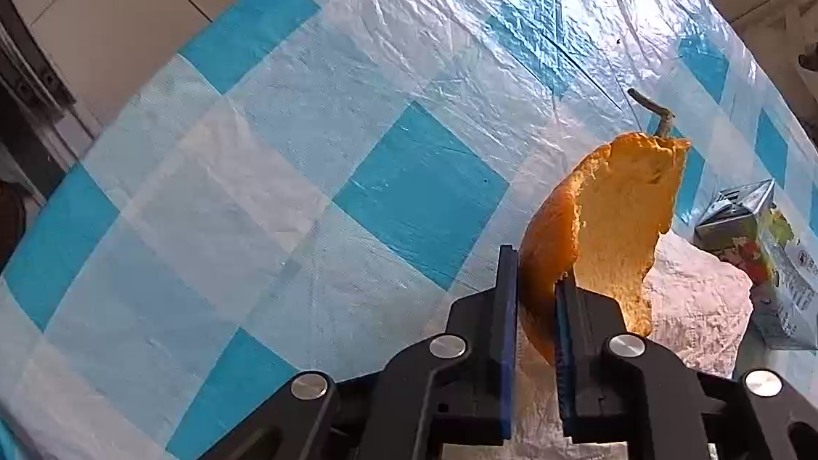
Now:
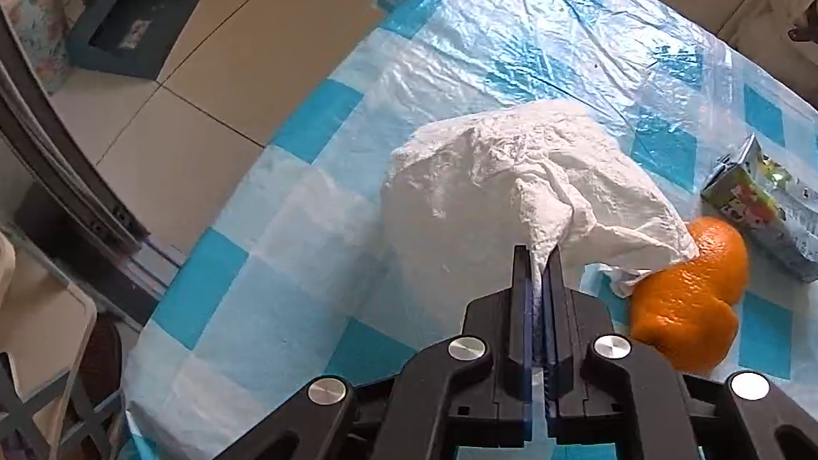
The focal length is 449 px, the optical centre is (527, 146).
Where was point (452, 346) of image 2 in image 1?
on the gripper
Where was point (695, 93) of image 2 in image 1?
[713, 105]
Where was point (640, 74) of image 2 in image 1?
[663, 65]
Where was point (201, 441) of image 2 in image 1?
[57, 448]
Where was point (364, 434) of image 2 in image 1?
on the gripper
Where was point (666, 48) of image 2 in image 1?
[695, 43]
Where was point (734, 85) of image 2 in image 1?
[752, 107]
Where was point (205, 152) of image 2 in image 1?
[154, 18]
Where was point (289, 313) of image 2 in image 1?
[161, 307]
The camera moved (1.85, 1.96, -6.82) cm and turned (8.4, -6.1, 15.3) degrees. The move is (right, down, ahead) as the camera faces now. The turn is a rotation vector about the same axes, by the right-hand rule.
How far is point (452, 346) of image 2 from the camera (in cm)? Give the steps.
In image 1: it moves with the camera, so can't triangulate
Depth by eye ≈ 7.7 cm
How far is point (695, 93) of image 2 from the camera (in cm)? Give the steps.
In image 1: (713, 105)
Lens distortion: too large to triangulate
Depth by eye ≈ 37.0 cm
